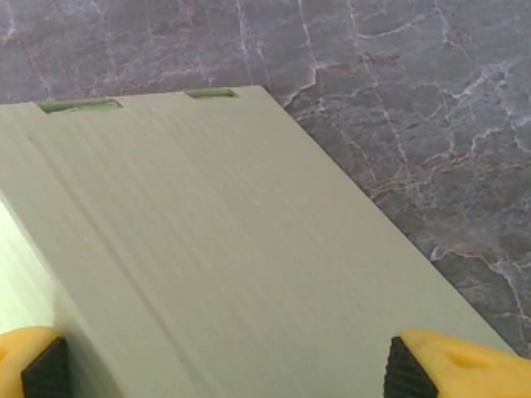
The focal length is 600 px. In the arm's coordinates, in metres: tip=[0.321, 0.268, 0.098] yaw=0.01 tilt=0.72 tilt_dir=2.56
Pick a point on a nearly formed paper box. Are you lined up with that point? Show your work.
Nearly formed paper box: pixel (227, 288)
Going straight down, the gripper lands at: (230, 356)
Offset right in the image ~ -0.009 m
Offset up in the image ~ 0.006 m
Image right, in the arm's axes = (cos(yaw), sin(yaw)) = (cos(0.01), sin(0.01)) = (1.000, 0.010)
Image up, in the arm's axes = (-sin(yaw), cos(yaw)) = (-0.010, 1.000)
Move = offset right * image right + offset up * image up = -0.009 * (1.000, 0.010) + 0.006 * (-0.010, 1.000) = (-0.009, 0.006) m
Target = tip + move = (0.321, 0.268) + (-0.009, 0.006) = (0.312, 0.274) m
Distance to move = sqrt((-0.009)**2 + 0.006**2) = 0.011 m
Lined up (within 0.02 m)? 0.011 < 0.02, so yes
